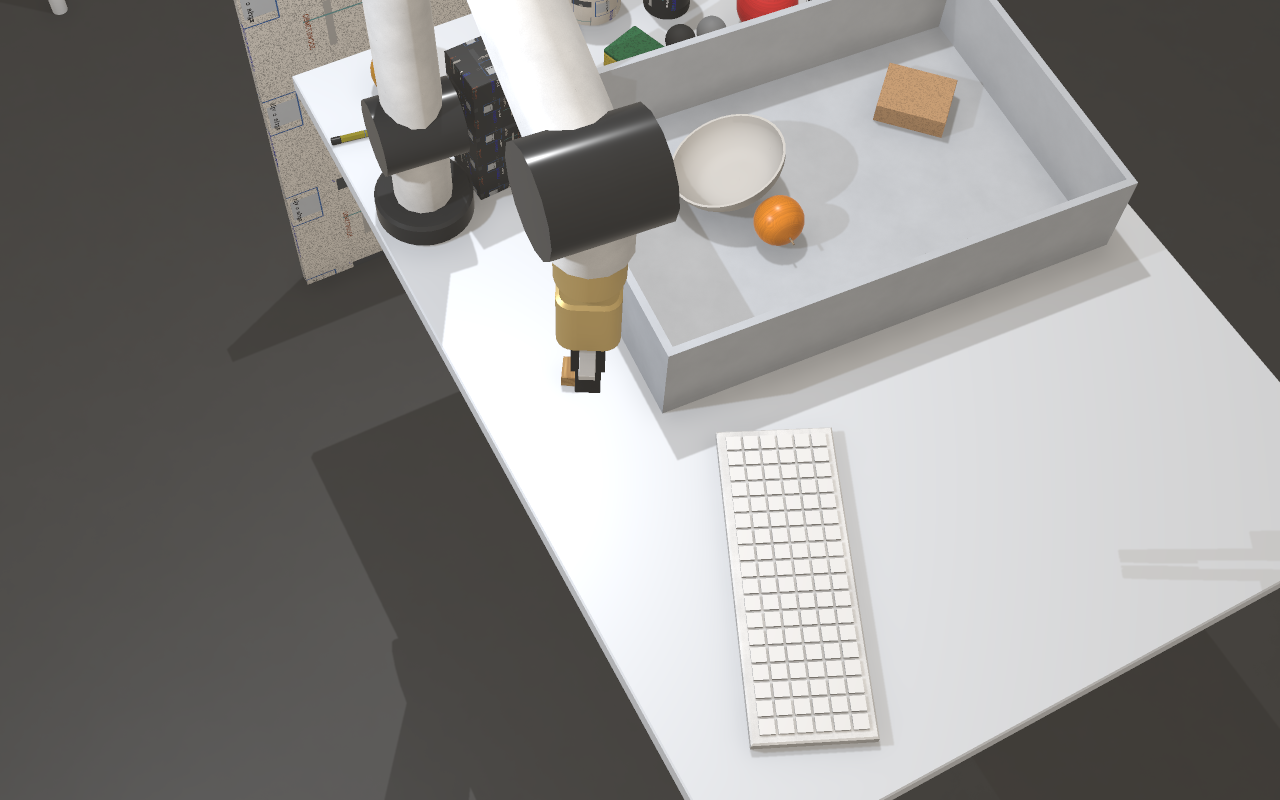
<question>how far between the keyboard at x=794, y=590 and the box at x=915, y=100
In m, please.</question>
<answer>0.7 m.</answer>
<question>distance from camera to the keyboard at x=794, y=590 (m)?</question>
<answer>1.6 m.</answer>
<question>Let me know the depth of the bowl at x=729, y=162. In m, please.</question>
<answer>1.9 m.</answer>
<question>the box at x=915, y=100 vs the spot at pixel x=772, y=762, which is further away</question>
<answer>The box at x=915, y=100.</answer>
